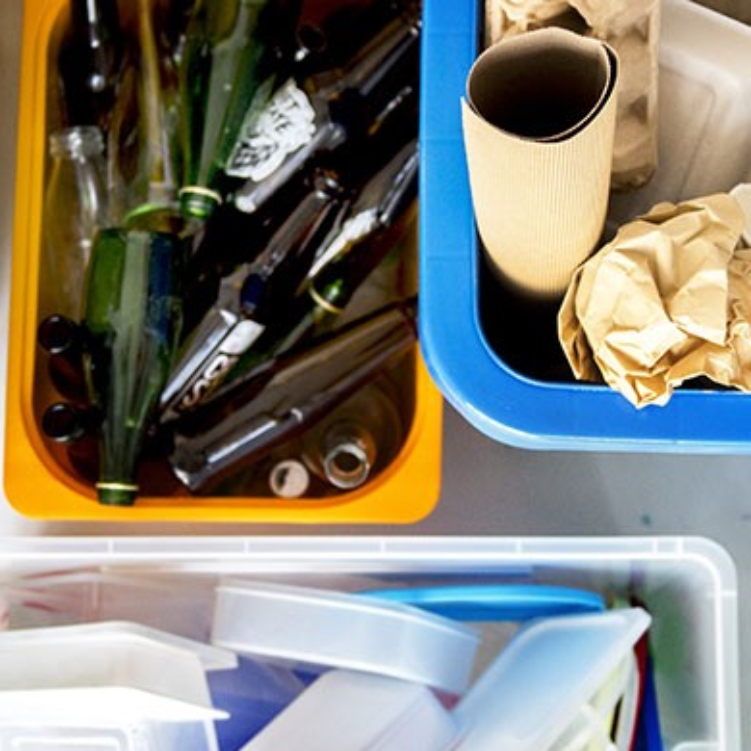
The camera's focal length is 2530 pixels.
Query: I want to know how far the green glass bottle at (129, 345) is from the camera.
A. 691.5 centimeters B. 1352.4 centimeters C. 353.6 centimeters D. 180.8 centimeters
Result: D. 180.8 centimeters
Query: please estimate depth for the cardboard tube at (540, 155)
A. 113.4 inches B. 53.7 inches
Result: B. 53.7 inches
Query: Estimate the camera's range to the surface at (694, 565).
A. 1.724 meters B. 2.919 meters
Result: A. 1.724 meters
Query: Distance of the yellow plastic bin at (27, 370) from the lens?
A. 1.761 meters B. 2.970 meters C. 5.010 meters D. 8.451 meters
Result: A. 1.761 meters
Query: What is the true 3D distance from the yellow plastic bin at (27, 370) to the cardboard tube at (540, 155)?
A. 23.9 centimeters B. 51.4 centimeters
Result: B. 51.4 centimeters
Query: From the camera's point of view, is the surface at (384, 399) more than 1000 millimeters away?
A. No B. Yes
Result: B. Yes
